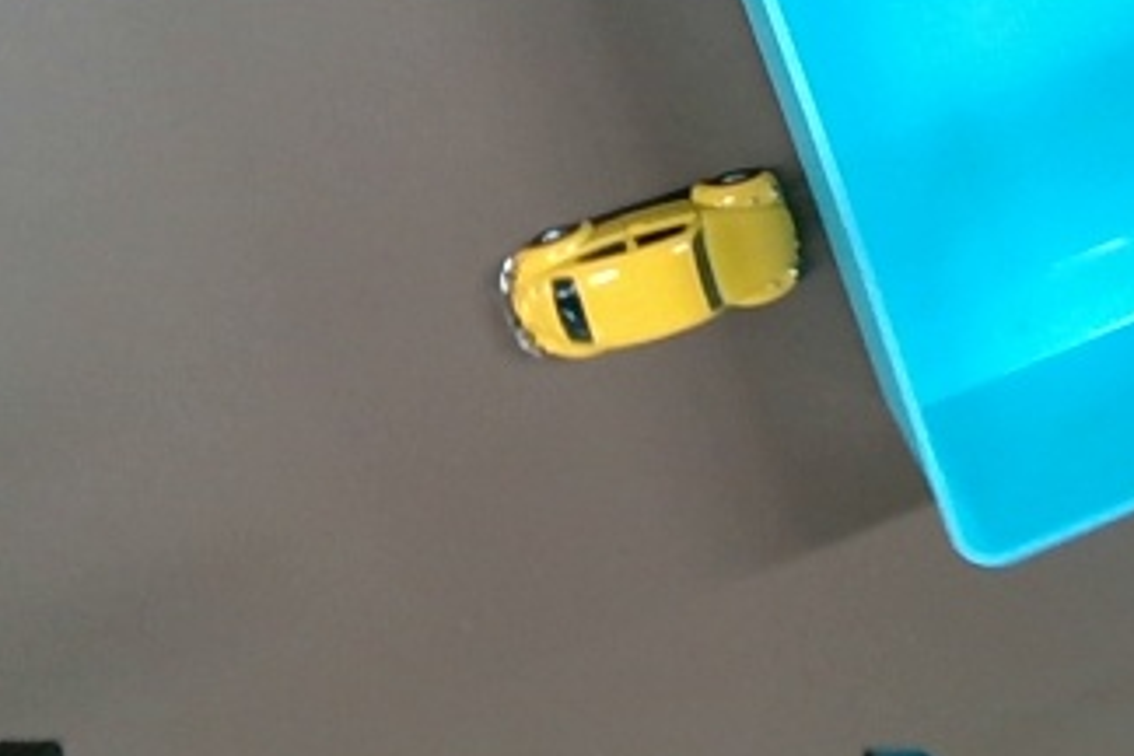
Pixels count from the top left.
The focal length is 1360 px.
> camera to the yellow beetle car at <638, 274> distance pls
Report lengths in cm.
47.6 cm
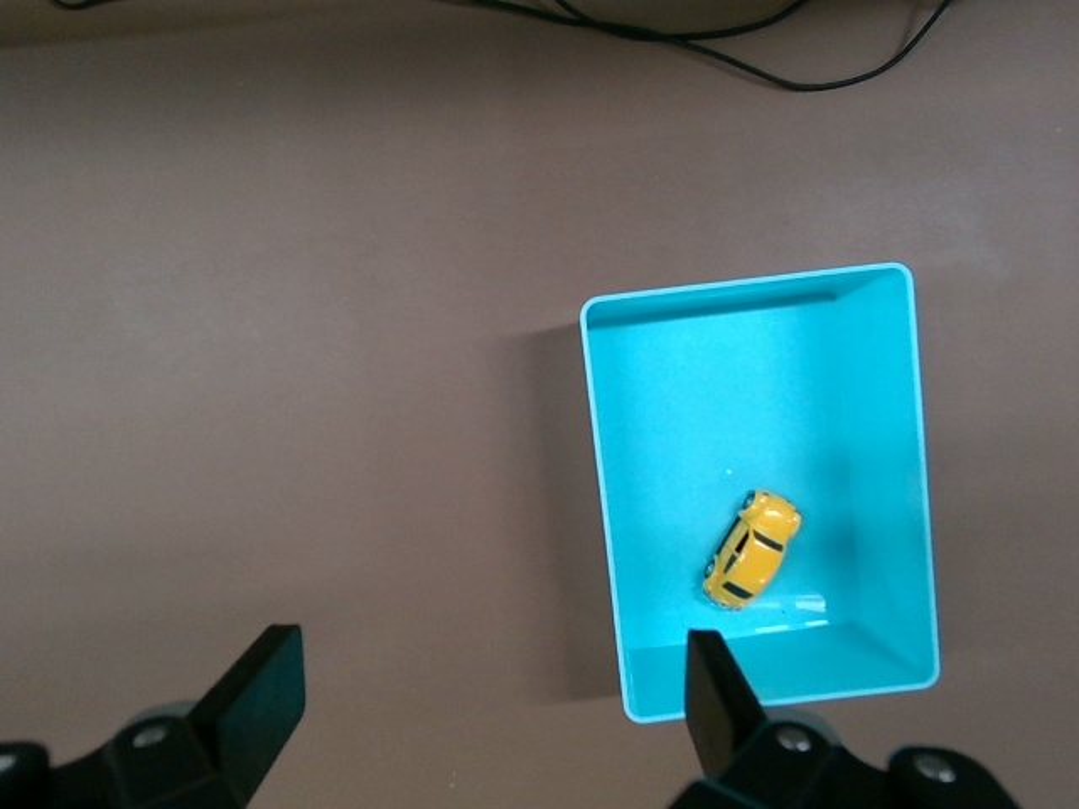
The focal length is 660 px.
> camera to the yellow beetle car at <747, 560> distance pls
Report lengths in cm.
55.4 cm
